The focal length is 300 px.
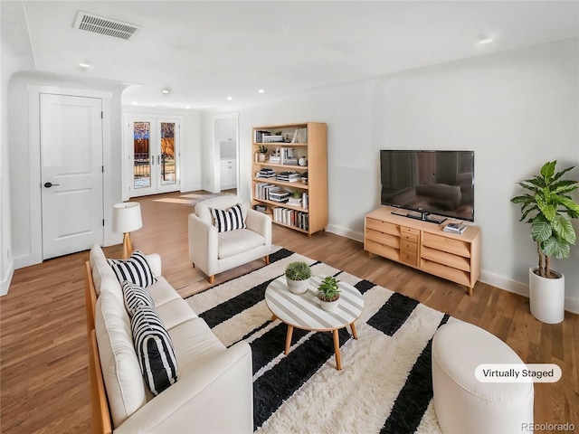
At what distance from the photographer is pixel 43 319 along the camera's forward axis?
8.36ft

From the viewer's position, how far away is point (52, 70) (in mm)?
3436

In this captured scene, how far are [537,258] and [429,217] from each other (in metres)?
1.07

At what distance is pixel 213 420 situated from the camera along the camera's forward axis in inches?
47.4

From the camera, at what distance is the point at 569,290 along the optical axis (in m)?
2.70

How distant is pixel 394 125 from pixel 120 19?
3090mm

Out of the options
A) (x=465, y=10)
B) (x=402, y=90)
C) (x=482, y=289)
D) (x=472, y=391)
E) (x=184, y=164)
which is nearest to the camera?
(x=472, y=391)

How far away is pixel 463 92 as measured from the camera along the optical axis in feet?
10.4

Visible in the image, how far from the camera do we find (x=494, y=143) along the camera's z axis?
3.02 meters

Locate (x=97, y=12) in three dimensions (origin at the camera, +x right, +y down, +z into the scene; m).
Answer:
(-1.33, -1.42, 2.05)

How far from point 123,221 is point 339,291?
2517mm

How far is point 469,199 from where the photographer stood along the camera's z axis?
10.1ft

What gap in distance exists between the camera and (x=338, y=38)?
99.9 inches

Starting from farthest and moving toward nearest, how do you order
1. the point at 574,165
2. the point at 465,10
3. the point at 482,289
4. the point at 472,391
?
the point at 482,289 > the point at 574,165 > the point at 465,10 > the point at 472,391

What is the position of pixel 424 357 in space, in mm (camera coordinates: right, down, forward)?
(946, 984, 2076)

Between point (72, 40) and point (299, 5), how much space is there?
6.68 ft

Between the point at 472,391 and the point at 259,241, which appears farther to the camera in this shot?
the point at 259,241

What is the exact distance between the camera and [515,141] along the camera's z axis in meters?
2.89

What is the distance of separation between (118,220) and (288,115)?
3.30 meters

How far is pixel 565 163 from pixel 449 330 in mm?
2101

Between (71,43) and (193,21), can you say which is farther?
(71,43)

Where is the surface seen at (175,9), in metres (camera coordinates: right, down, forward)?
(-0.77, -1.41, 2.01)

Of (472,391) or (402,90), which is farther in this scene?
(402,90)
